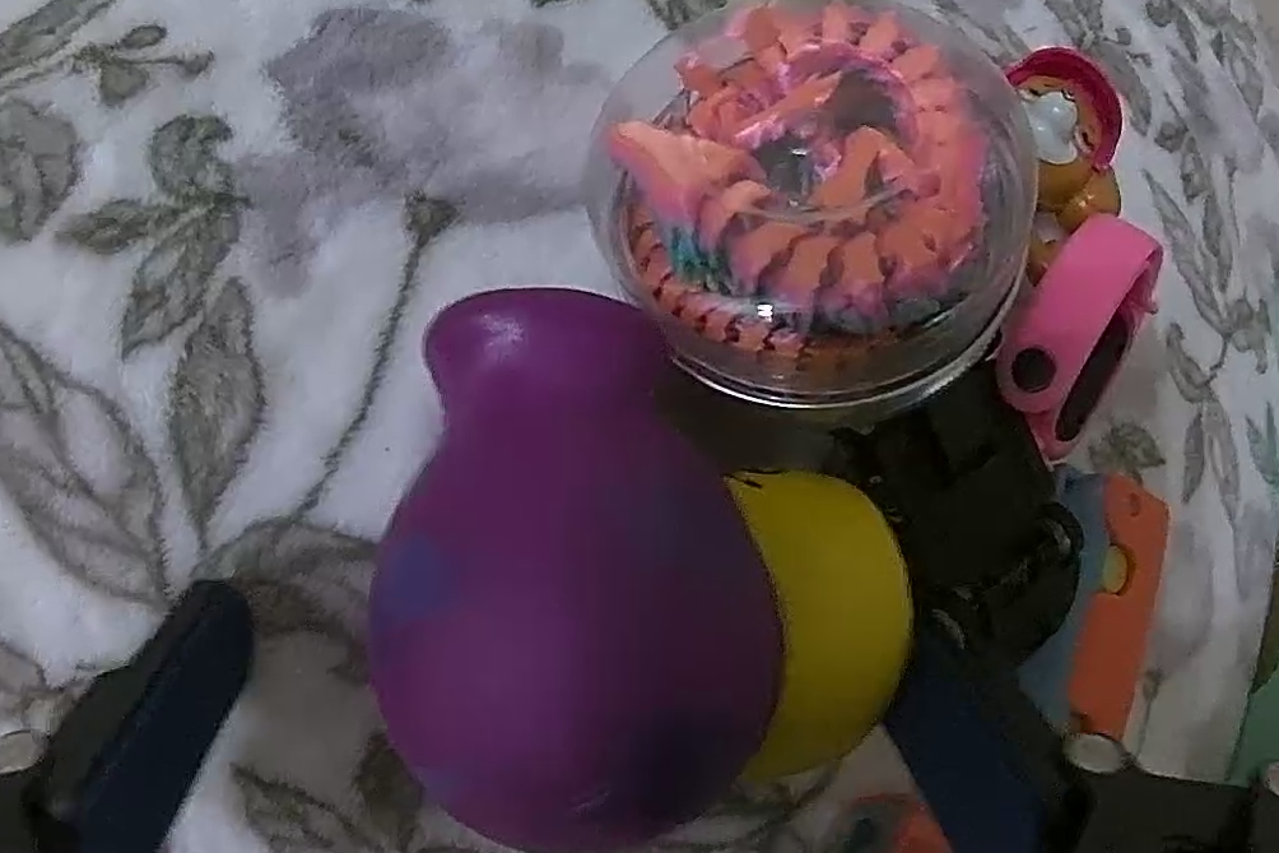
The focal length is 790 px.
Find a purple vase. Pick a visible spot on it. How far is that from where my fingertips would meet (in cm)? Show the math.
Where the fingertips would meet: at (545, 577), depth ≈ 13.1 cm
Purple vase: at (575, 644), depth ≈ 7.1 cm
Forward = object depth - fingertip depth = 7.1 - 13.1 = -6.0 cm
Right of the fingertips ≈ 0.3 cm
Down from the fingertips ≈ -0.9 cm
Distance = √(forward² + right² + down²) = √((-6.0)² + 0.3² + (-0.9)²) = 6.1 cm
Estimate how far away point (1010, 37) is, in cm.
18.1
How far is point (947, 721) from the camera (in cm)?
8.3
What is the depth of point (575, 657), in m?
0.07
